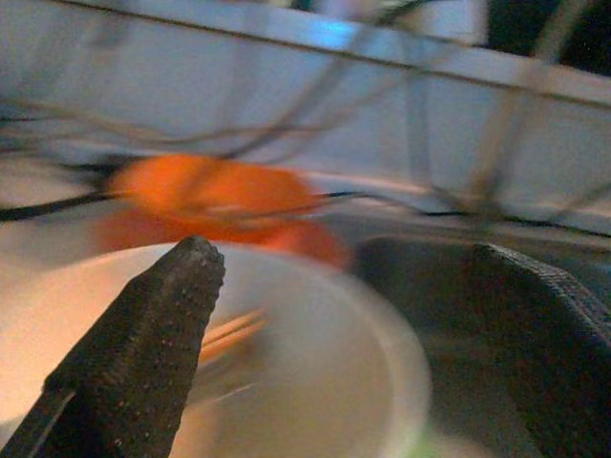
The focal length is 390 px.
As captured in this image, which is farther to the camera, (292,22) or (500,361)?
(292,22)

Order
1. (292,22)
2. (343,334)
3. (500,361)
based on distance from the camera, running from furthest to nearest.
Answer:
(292,22)
(343,334)
(500,361)

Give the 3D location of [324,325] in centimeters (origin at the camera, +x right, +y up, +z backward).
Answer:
(0.8, -5.1, -20.3)

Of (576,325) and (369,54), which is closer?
(576,325)

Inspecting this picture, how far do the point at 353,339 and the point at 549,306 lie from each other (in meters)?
0.123

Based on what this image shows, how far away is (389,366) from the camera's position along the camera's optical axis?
157mm

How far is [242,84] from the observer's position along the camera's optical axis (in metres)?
0.473

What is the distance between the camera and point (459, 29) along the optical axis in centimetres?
44.7

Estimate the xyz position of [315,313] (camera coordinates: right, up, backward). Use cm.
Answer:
(0.4, -4.6, -21.0)

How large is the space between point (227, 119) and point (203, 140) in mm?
42

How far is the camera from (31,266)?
30.3cm

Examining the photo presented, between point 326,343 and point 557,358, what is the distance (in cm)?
13.9

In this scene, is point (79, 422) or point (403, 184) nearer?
point (79, 422)

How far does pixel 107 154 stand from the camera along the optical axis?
48.9 centimetres

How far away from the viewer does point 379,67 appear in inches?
18.63

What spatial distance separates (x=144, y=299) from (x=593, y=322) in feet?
0.249

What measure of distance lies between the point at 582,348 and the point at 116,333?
75 millimetres

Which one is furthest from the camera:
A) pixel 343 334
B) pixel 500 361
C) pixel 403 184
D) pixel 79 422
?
pixel 403 184

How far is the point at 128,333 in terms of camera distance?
0.061m

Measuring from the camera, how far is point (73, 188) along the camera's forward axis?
42.9 centimetres

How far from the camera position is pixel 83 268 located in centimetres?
18.7

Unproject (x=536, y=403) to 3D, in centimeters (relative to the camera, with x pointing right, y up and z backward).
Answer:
(4.2, -3.2, -7.1)

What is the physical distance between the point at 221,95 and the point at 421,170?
28.5 cm
